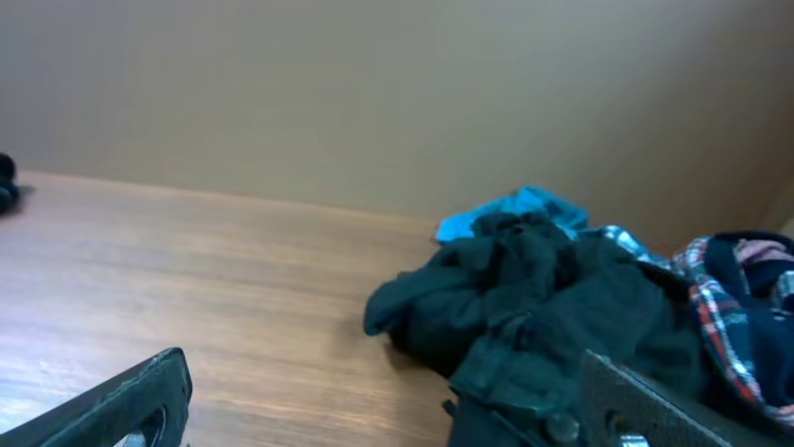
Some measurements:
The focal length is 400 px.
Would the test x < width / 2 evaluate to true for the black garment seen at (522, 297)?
No.
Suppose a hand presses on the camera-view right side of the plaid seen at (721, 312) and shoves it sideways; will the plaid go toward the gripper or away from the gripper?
Toward the gripper.
